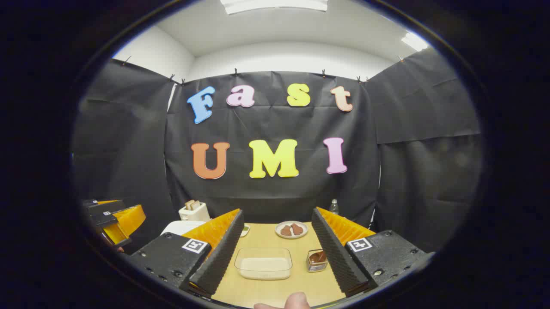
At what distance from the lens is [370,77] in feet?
3.856

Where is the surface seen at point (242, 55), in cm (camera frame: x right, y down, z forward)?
(-39.3, -134.1, 113.5)

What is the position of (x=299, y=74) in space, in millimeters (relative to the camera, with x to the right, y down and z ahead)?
(233, -920, 1121)

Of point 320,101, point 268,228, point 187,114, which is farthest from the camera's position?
point 320,101

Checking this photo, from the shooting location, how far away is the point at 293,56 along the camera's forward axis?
1.220 metres

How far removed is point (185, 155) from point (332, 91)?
1.435 metres

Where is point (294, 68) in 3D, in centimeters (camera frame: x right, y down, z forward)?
(20.1, -106.4, 117.4)

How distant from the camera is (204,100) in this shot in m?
0.938

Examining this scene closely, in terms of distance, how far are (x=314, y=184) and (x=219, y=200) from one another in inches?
29.12

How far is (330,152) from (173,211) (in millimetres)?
1343

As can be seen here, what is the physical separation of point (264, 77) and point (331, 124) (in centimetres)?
77.9

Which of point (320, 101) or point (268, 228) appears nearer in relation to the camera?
point (268, 228)

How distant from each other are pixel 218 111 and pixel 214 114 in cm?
4.5

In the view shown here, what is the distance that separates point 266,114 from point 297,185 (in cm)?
66.7

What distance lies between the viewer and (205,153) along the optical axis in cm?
94.3

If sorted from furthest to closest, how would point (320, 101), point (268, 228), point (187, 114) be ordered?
point (320, 101)
point (187, 114)
point (268, 228)

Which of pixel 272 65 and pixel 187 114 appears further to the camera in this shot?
pixel 272 65

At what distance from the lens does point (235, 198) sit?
96.9cm

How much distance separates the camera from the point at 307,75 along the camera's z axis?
3.695 ft

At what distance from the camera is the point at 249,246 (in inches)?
23.15

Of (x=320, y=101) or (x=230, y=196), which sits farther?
(x=320, y=101)

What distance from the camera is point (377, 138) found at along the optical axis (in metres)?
1.017

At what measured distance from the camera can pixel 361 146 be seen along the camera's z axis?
1032mm
